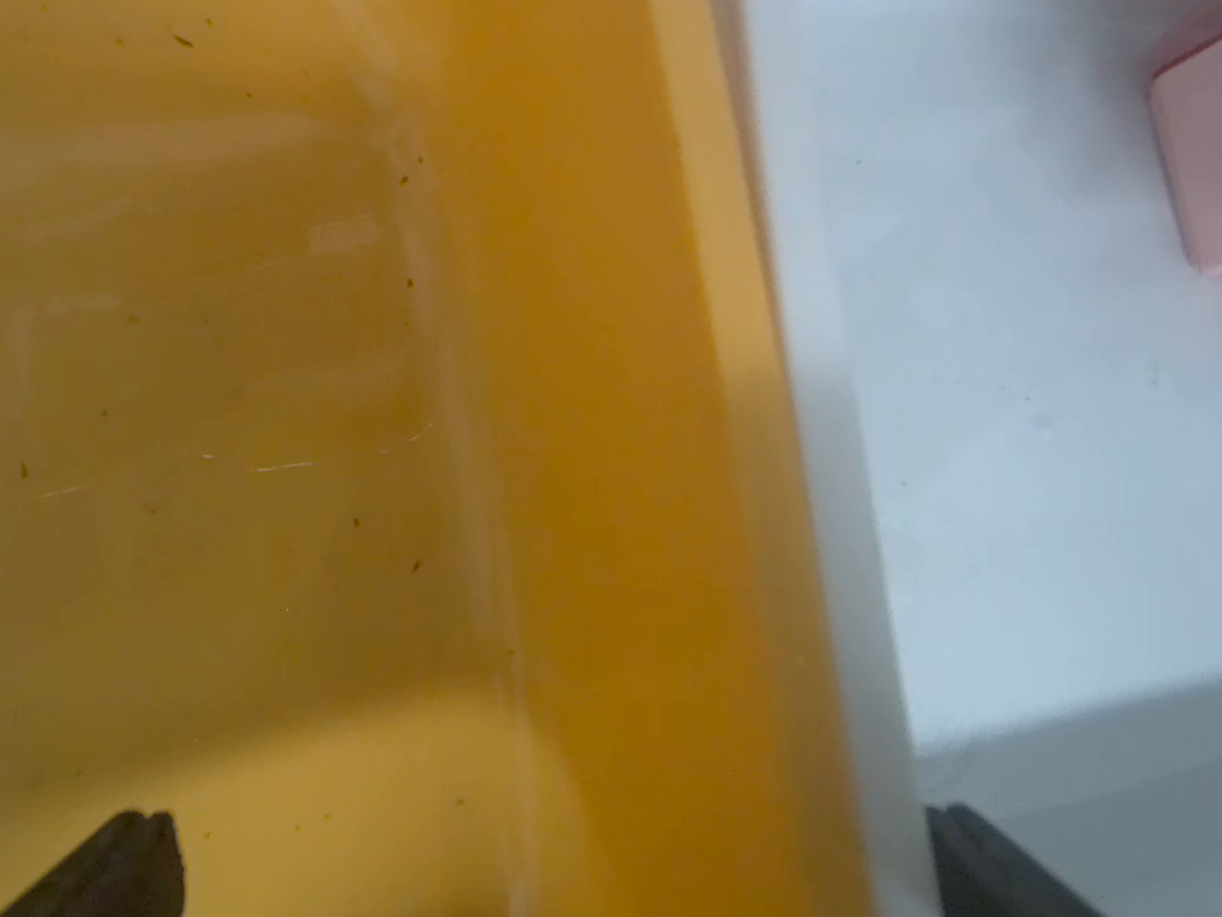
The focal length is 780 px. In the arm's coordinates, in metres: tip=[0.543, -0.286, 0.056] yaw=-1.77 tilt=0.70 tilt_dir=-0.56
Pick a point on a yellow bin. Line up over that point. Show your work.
Yellow bin: at (105, 371)
Where the gripper would land: (467, 762)
Offset right in the picture: about -0.061 m
Offset up in the picture: about 0.059 m
Picture right, in the arm's axes = (cos(yaw), sin(yaw)) = (cos(-1.77), sin(-1.77)) = (-0.198, -0.980)
Picture up, in the arm's axes = (-sin(yaw), cos(yaw)) = (0.980, -0.198)
Move = offset right * picture right + offset up * picture up = -0.061 * (-0.198, -0.980) + 0.059 * (0.980, -0.198) = (0.070, 0.048) m
Goal = tip + move = (0.543, -0.286) + (0.070, 0.048) = (0.613, -0.238) m
Distance to move = sqrt(0.070^2 + 0.048^2) = 0.085 m
Lined up before moving (within 0.02 m)? 0.085 >= 0.02, so no
